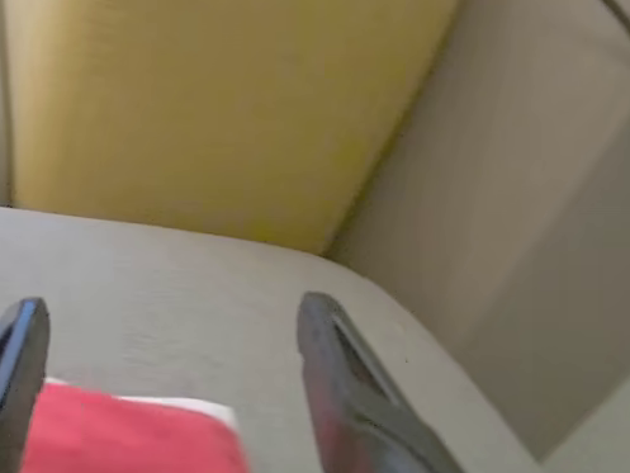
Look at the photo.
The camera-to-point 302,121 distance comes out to 54.2 cm.
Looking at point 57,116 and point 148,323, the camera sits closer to point 148,323.
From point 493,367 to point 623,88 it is 24.0 cm.
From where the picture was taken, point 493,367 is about 58.1 cm away.
